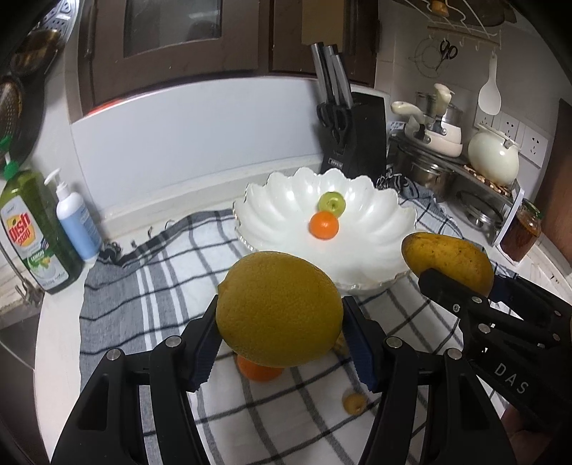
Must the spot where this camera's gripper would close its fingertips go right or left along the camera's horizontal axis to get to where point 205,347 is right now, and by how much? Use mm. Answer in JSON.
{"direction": "left", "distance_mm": 29}

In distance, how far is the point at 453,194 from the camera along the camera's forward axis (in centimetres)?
48.7

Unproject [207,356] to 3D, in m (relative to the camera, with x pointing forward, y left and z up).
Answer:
(0.073, 0.029, -0.044)

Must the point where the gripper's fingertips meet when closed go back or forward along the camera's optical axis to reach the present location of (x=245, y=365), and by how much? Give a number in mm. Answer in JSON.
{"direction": "forward", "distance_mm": 47}

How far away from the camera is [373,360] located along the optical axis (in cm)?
6.6

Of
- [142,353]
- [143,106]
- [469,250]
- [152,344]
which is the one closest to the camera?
[142,353]

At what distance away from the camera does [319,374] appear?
19.7cm

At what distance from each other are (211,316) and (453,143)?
0.61 meters

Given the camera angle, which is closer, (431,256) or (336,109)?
(431,256)

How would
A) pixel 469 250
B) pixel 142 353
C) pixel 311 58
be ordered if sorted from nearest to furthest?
pixel 142 353
pixel 469 250
pixel 311 58

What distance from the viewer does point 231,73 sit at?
0.32 meters

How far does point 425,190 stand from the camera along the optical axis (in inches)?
17.73

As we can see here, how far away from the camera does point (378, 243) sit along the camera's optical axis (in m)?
0.34

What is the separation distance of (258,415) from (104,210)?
43.0cm

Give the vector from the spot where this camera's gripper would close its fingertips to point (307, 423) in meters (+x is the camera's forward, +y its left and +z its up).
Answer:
(0.027, -0.023, -0.137)

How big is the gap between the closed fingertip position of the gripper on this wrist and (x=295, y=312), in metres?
0.05

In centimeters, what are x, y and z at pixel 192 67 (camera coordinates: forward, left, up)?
(28.0, 16.7, 31.9)

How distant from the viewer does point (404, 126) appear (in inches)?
19.78

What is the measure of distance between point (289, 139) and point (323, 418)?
493mm

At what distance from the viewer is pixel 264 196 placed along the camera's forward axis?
370 millimetres

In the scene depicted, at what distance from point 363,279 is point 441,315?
0.13m

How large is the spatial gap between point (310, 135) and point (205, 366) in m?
0.50

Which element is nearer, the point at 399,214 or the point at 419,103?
the point at 399,214

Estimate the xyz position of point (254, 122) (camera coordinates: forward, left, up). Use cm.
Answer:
(38.5, 5.7, 23.8)

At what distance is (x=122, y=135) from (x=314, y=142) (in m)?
0.41

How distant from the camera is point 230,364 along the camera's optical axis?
20.3cm

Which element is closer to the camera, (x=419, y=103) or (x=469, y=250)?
(x=469, y=250)
